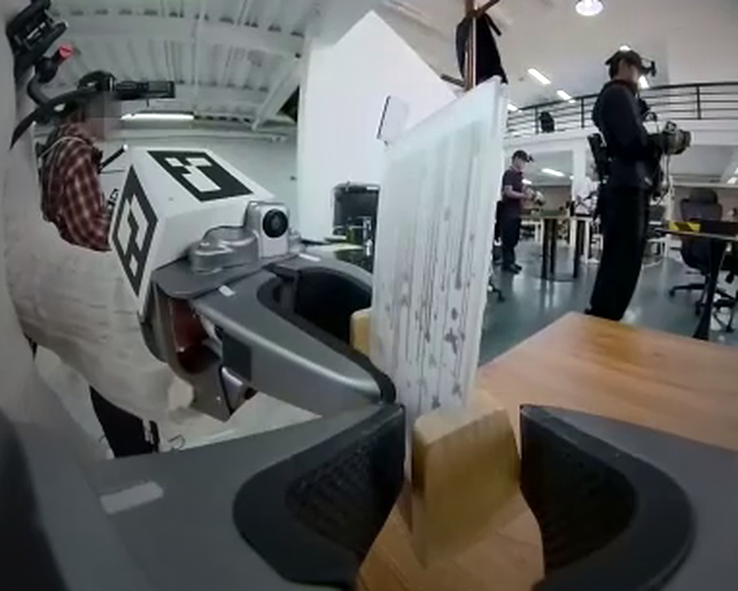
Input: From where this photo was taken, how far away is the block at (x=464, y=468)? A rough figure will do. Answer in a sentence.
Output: The block at (x=464, y=468) is at a depth of 0.1 metres.
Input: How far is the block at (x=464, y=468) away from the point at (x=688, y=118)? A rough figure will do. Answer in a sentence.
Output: The vector from the block at (x=464, y=468) to the point at (x=688, y=118) has a length of 6.9 metres.
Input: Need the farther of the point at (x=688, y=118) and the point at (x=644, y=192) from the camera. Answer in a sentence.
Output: For the point at (x=688, y=118) versus the point at (x=644, y=192), the deeper object is the point at (x=688, y=118).
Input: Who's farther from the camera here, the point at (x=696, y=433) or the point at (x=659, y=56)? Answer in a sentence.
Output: Checking the point at (x=696, y=433) against the point at (x=659, y=56), the farther from the camera turns out to be the point at (x=659, y=56).
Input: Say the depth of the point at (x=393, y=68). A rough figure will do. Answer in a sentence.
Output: The camera's distance to the point at (x=393, y=68) comes out to 3.0 metres.
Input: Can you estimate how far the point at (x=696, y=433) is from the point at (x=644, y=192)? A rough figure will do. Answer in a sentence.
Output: The straight-line distance between the point at (x=644, y=192) and the point at (x=696, y=433) is 1.3 metres.
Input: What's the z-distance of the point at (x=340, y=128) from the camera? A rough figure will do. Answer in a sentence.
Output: The z-distance from the camera to the point at (x=340, y=128) is 2.8 metres.
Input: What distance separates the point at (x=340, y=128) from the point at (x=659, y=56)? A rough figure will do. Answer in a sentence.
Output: Measured point to point, the point at (x=340, y=128) and the point at (x=659, y=56) are 6.0 metres apart.
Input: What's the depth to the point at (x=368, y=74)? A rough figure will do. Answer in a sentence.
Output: Seen from the camera, the point at (x=368, y=74) lies at a depth of 2.8 metres.
